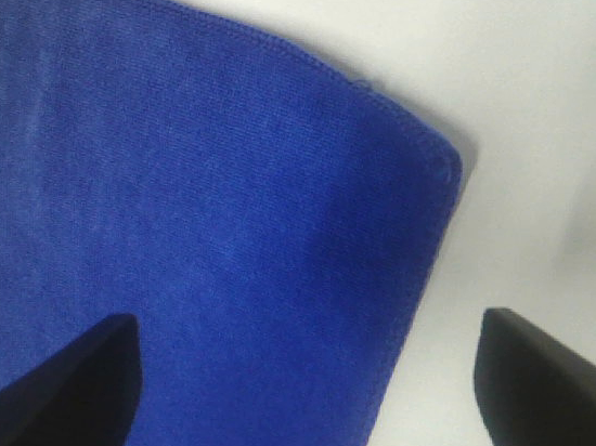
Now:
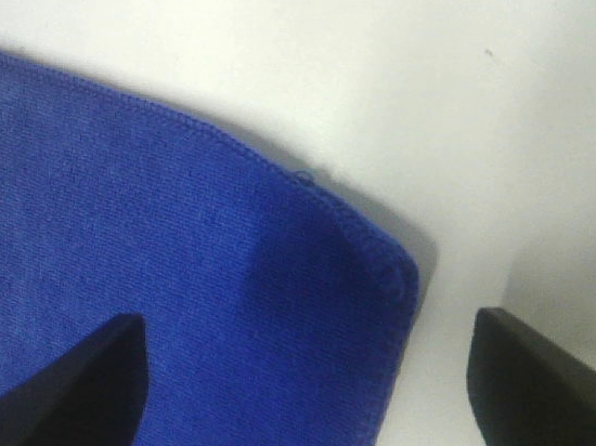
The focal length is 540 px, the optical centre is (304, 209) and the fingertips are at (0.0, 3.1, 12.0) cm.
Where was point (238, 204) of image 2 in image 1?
[301, 111]
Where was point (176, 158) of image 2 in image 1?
[245, 71]
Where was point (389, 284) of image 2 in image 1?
[439, 171]
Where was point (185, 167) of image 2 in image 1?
[254, 79]
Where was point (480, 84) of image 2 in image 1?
[524, 2]
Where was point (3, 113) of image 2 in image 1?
[86, 31]
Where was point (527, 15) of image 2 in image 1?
out of view
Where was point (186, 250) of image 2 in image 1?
[253, 154]
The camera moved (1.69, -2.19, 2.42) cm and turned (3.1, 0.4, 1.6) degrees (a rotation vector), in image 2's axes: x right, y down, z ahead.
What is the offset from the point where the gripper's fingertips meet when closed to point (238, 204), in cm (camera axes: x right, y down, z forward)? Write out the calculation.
Match in image 1: (301, 111)
Lens distortion: small
Corrected for the turn = (301, 111) rotated by (-3.1, -0.4, -1.6) degrees = (295, 141)
Disparity in y = 141 - 204 = -63 px
Pixels from centre = 141 - 209 = -68 px
Depth = (focal length * move down - pixels from centre * move ahead) / disparity = (540 * (-2.19) - (-68) * 2.42) / (-63) = (-1182.6 - (-164.56)) / (-63) = -1018.04 / (-63) = 16.2 cm
Right of the camera = (x - centre x) * depth / focal length = (238 - 304) * 16.2 / 540 = -2.0 cm
Down from the camera = (y - centre y) * depth / focal length = (204 - 209) * 16.2 / 540 = -0.1 cm
Offset = (right, down, depth) - fingertips = (-2.0, -0.1, 16.2) - (0.0, 3.1, 12.0) = (-2.0, -3.2, 4.2) cm
If I closed now, would that point be between the fingertips? no
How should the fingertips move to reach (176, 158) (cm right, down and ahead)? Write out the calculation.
Match in image 1: (245, 71)
Lens distortion: small
Corrected for the turn = (245, 71) rotated by (-3.1, -0.4, -1.6) degrees = (239, 103)
Disparity in x = 239 - 176 = 63 px
Pixels from centre = 239 - 304 = -65 px
Depth = (focal length * move right - pixels from centre * move ahead) / disparity = (540 * 1.69 - (-65) * 2.42) / 63 = (912.6 - (-157.3)) / 63 = 1069.9 / 63 = 17.0 cm
Right of the camera = (x - centre x) * depth / focal length = (176 - 304) * 17.0 / 540 = -4.0 cm
Down from the camera = (y - centre y) * depth / focal length = (158 - 209) * 17.0 / 540 = -1.6 cm
Offset = (right, down, depth) - fingertips = (-4.0, -1.6, 17.0) - (0.0, 3.1, 12.0) = (-4.0, -4.7, 5.0) cm
If I closed now, would that point be between the fingertips? no
